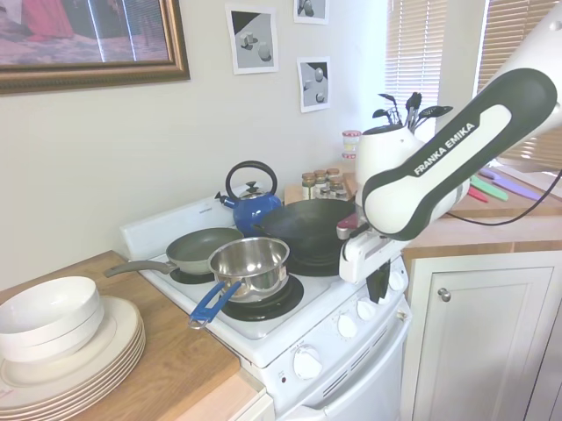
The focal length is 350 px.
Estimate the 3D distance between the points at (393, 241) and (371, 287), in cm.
10.8
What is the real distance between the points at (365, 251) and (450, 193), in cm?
17.8
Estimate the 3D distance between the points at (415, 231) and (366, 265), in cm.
17.2
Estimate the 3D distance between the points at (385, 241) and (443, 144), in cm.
27.9
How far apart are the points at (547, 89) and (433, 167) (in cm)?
12.4
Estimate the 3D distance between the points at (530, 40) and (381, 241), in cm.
36.7
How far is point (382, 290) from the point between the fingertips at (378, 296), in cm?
1.7
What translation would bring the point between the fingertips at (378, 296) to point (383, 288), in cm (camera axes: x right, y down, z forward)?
0.7, -1.9, -1.4
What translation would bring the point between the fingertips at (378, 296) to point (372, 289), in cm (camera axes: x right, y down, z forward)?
-1.5, -1.6, -1.6
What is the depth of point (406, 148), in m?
0.53
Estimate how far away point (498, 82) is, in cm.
34.5
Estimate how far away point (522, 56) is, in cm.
34.2
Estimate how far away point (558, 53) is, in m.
0.32
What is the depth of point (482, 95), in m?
0.35
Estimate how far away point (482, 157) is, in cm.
36.8
